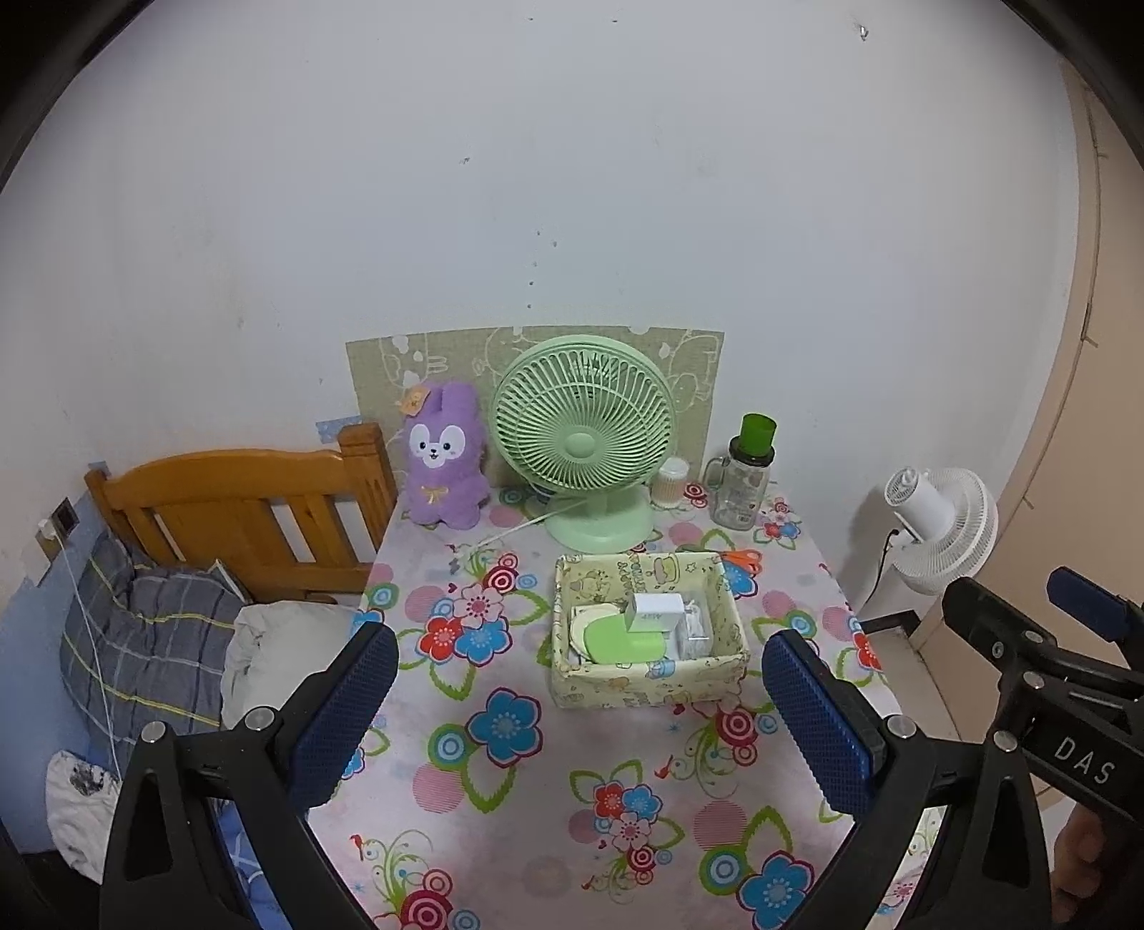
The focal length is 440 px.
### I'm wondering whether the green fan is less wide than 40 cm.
Yes.

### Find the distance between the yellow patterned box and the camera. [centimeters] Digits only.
52.1

